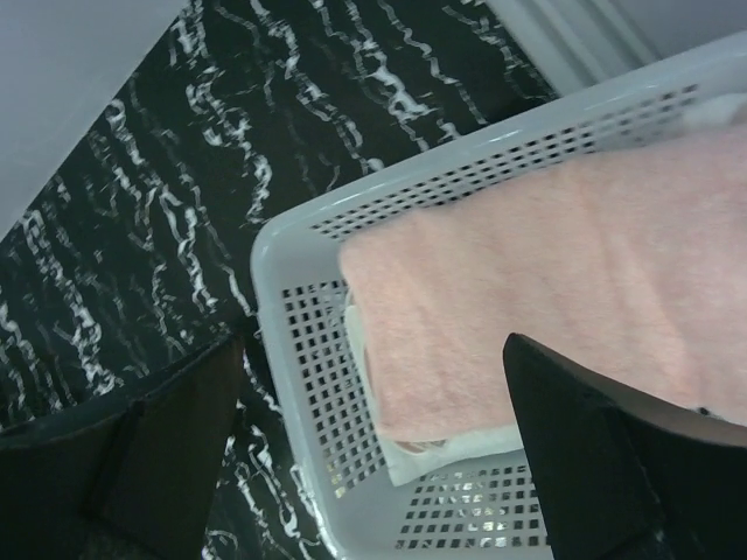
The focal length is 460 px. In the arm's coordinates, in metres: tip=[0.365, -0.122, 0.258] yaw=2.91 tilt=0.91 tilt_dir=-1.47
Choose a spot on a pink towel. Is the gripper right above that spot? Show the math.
Pink towel: at (608, 257)
Going straight down, the gripper lands at: (484, 304)
Error right in the image ~ 0.081 m
Error up in the image ~ 0.032 m
Image right, in the arm's axes = (cos(yaw), sin(yaw)) = (cos(2.91), sin(2.91)) = (-0.973, 0.230)
Image up, in the arm's axes = (-sin(yaw), cos(yaw)) = (-0.230, -0.973)
Move = error right * image right + error up * image up = 0.081 * (-0.973, 0.230) + 0.032 * (-0.230, -0.973) = (-0.086, -0.013) m
Goal = tip + move = (0.365, -0.122) + (-0.086, -0.013) = (0.279, -0.135) m
Distance to move = sqrt((-0.086)**2 + (-0.013)**2) = 0.087 m
Lined up (within 0.02 m)? 0.087 >= 0.02, so no
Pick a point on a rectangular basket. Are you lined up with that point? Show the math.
Rectangular basket: at (475, 506)
Going straight down, the gripper lands at: (484, 304)
Error right in the image ~ -0.006 m
Error up in the image ~ -0.146 m
Image right, in the arm's axes = (cos(yaw), sin(yaw)) = (cos(2.91), sin(2.91)) = (-0.973, 0.230)
Image up, in the arm's axes = (-sin(yaw), cos(yaw)) = (-0.230, -0.973)
Move = error right * image right + error up * image up = -0.006 * (-0.973, 0.230) + (-0.146) * (-0.230, -0.973) = (0.039, 0.141) m
Goal = tip + move = (0.365, -0.122) + (0.039, 0.141) = (0.404, 0.019) m
Distance to move = sqrt(0.039**2 + 0.141**2) = 0.146 m
Lined up (within 0.02 m)? 0.146 >= 0.02, so no
